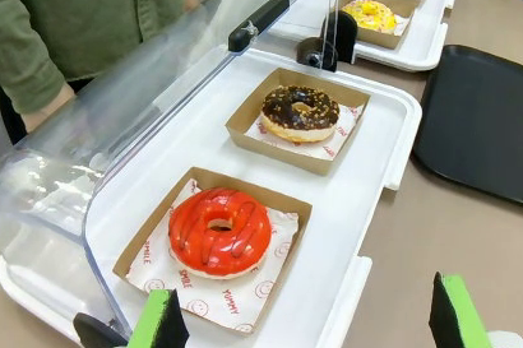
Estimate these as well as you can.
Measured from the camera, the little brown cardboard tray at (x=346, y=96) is 0.59 metres away.
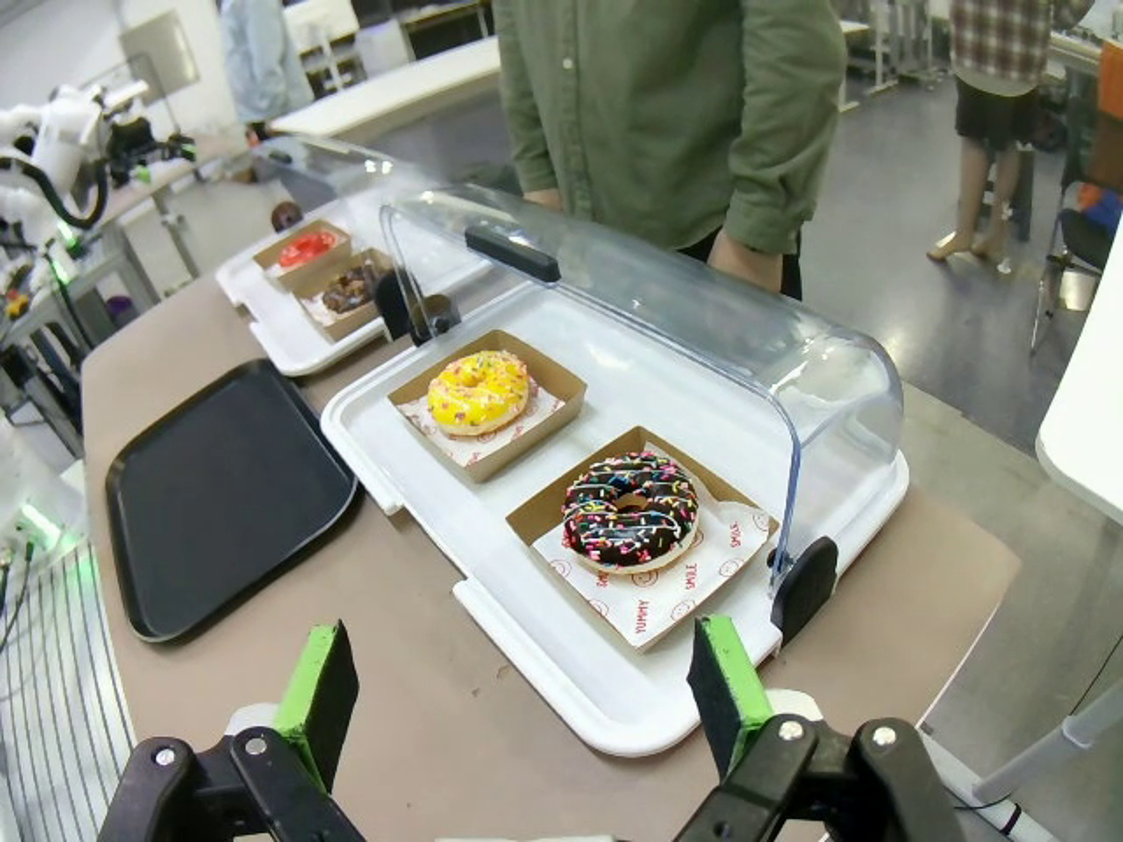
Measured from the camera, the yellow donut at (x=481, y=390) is 0.52 metres away.
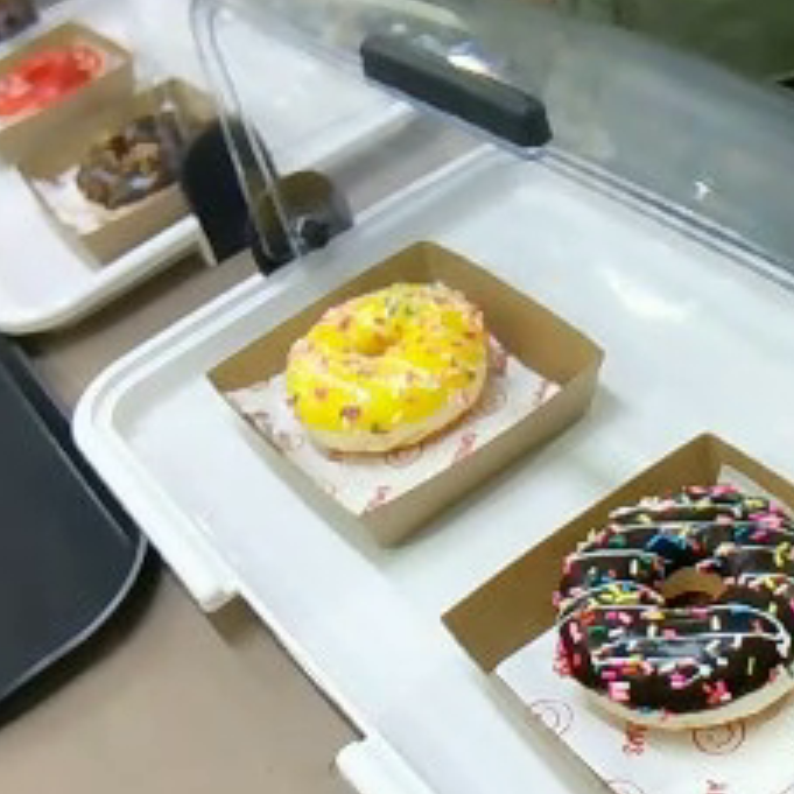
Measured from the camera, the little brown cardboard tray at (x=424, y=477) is 0.51 metres away.
